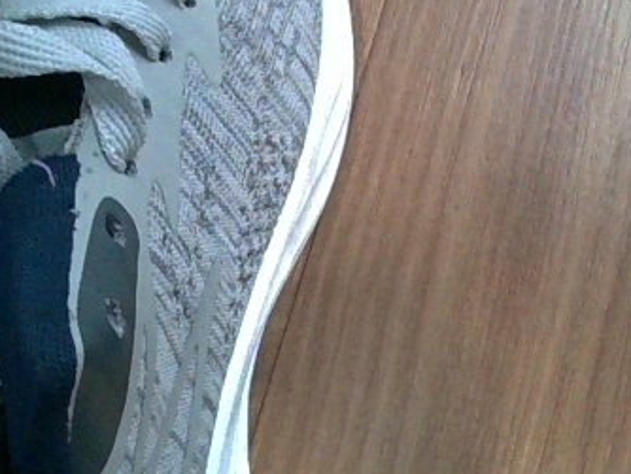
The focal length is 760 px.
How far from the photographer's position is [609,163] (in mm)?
194

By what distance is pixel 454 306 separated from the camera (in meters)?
0.189

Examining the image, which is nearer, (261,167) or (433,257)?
(261,167)

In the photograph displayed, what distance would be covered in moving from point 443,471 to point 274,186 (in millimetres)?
84

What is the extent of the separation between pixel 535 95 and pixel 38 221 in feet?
0.488

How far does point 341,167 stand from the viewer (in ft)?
0.649

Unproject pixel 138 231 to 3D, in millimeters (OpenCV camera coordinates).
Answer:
(-25, -1, 104)

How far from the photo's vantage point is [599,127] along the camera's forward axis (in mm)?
197

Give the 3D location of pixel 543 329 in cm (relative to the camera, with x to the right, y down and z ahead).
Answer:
(5.6, 2.3, 18.7)

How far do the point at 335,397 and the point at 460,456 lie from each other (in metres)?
0.033

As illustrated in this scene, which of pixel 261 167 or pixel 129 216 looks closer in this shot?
pixel 129 216

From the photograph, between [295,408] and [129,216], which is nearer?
[129,216]

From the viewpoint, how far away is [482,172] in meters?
0.196

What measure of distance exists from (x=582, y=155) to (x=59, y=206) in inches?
5.76

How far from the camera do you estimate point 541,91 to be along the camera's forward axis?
199 mm

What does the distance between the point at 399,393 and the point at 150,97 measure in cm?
10.4

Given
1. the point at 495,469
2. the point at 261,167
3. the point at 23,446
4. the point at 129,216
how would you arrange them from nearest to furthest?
the point at 23,446
the point at 129,216
the point at 261,167
the point at 495,469

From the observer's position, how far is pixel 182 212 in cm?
11.7

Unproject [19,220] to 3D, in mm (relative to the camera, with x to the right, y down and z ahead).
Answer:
(-34, -2, 86)

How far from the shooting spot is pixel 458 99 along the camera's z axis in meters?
0.200

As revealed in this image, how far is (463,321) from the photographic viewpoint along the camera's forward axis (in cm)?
18.8

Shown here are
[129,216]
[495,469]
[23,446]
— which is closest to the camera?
[23,446]

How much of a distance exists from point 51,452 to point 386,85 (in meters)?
0.145
